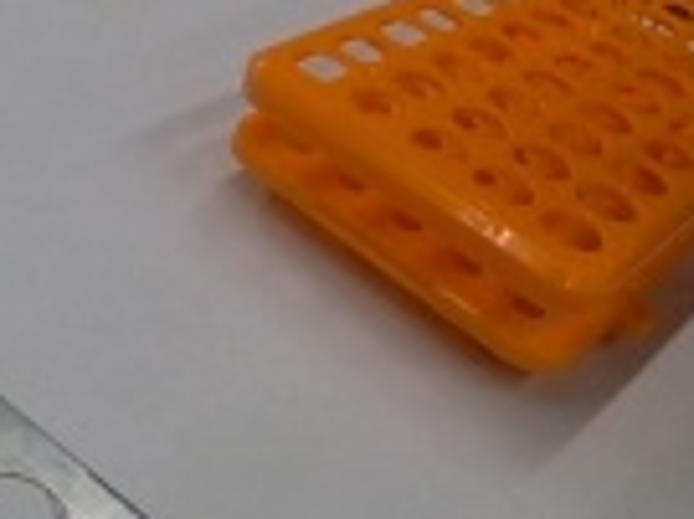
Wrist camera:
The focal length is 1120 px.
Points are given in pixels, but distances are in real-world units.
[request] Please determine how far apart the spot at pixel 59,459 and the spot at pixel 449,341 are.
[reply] Best guess: 18.1 centimeters.
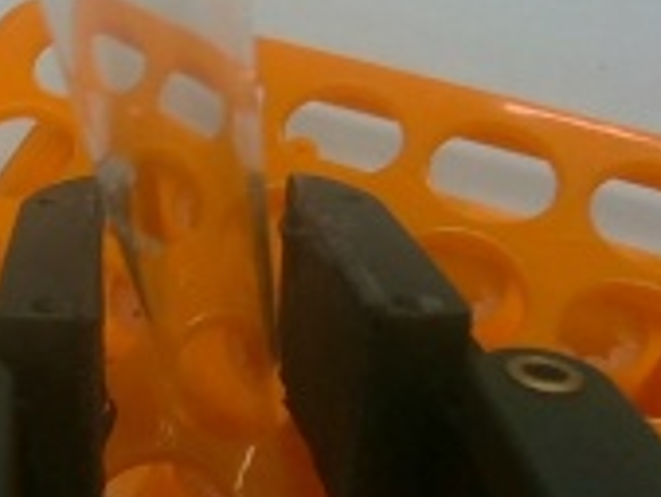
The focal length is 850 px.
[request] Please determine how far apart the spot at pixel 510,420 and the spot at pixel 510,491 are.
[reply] Best guess: 0.6 centimeters.
